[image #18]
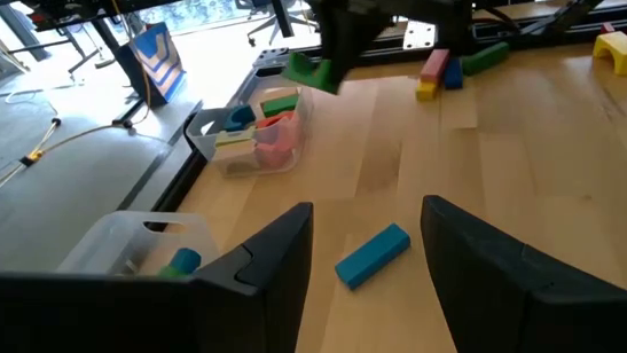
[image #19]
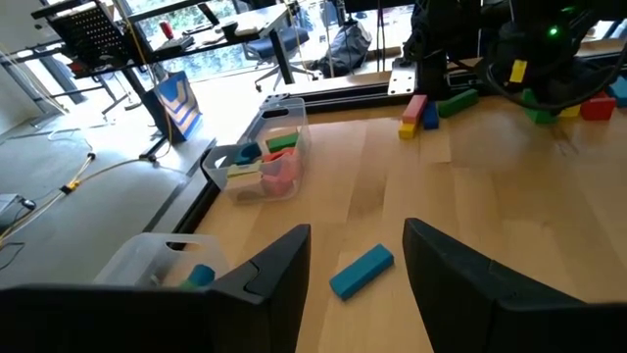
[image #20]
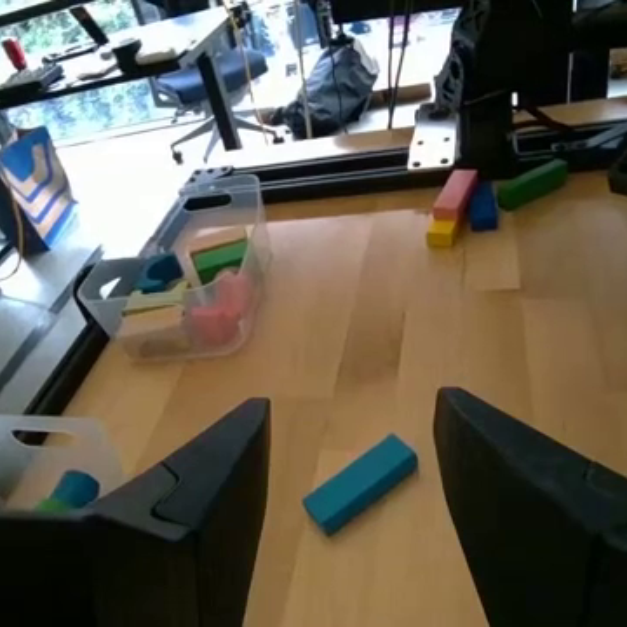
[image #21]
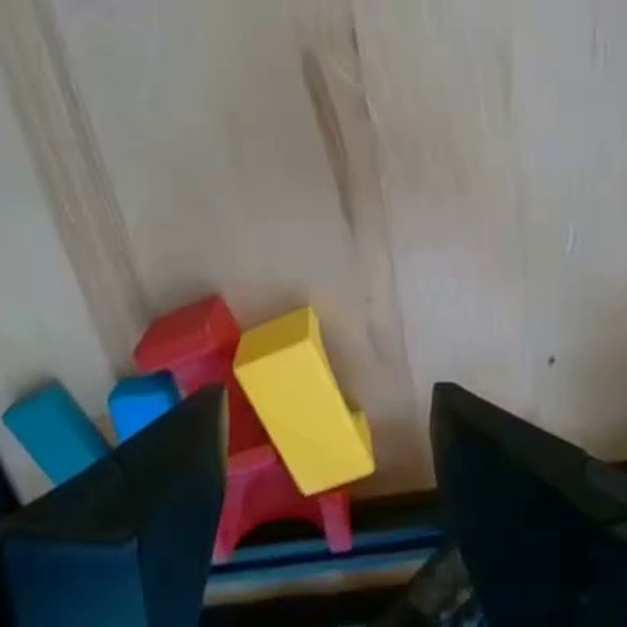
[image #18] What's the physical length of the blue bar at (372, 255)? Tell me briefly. In real life, the blue bar at (372, 255) is about 7.7cm long.
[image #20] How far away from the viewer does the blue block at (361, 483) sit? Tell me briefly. The distance between the lens and the blue block at (361, 483) is 35.2cm.
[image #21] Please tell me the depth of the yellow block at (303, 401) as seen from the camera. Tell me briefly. The depth of the yellow block at (303, 401) is 19.3cm.
